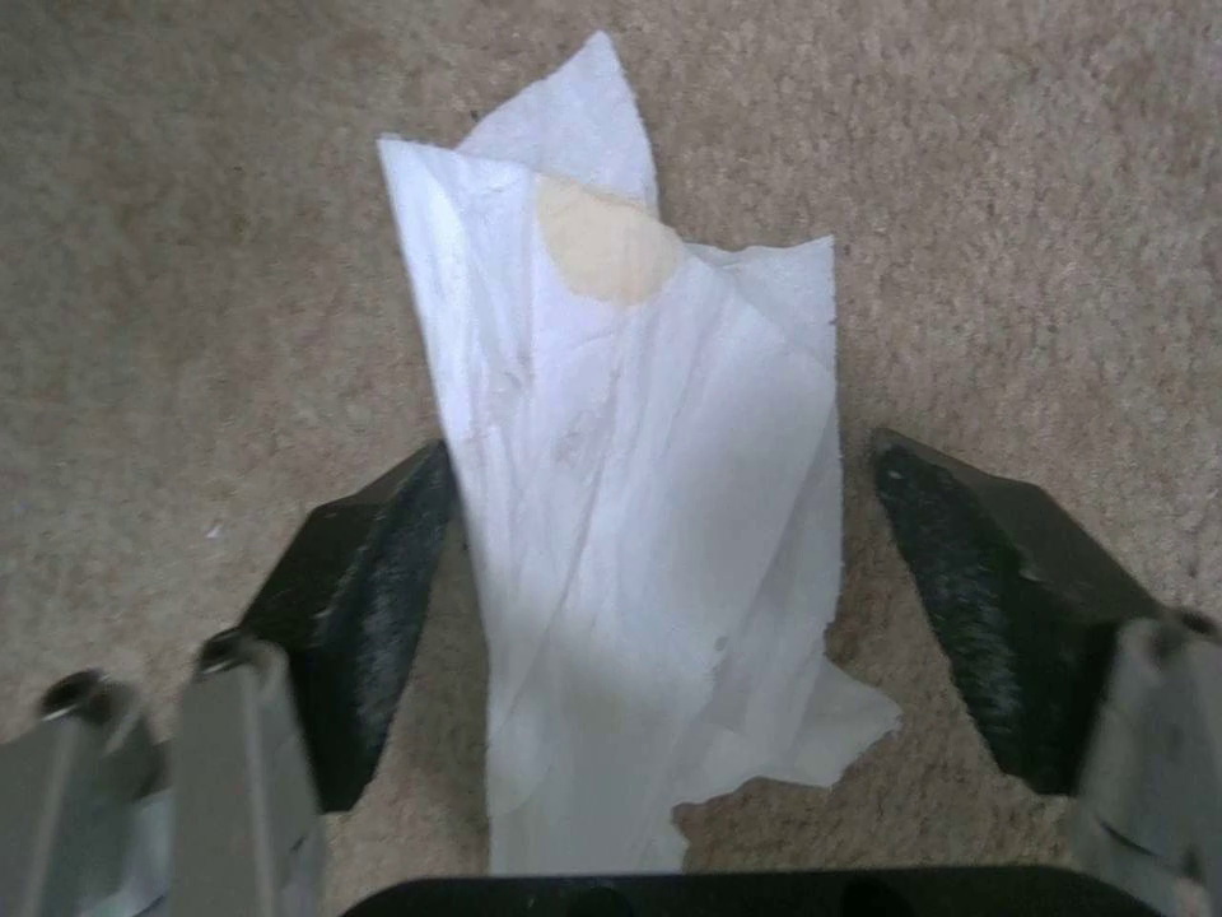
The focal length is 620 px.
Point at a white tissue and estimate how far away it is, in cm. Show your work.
Pixel: (649, 511)
Endpoints: (457, 480), (837, 420)
Size in pixels = √((837 - 457)² + (480 - 420)²) = 385 px
Physical size ≈ 8.0 cm
Depth = focal length × physical size / size in pixels = 620 × 8.0 / 385 = 12.9 cm
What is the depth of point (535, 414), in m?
0.129
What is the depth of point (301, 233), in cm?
13.4
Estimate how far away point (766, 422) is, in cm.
12.7
